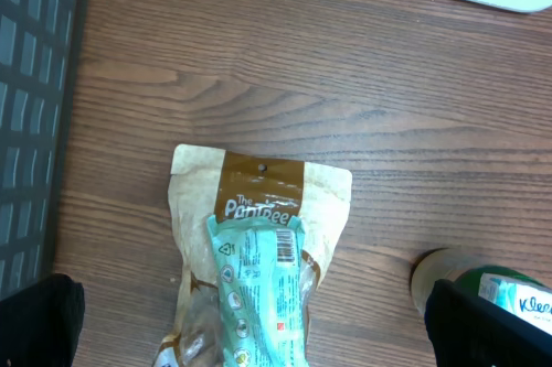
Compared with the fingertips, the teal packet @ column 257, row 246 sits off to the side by 0.6 cm right.
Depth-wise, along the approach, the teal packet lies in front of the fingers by 14.3 cm.
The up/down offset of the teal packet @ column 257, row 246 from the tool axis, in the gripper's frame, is 9.6 cm down.
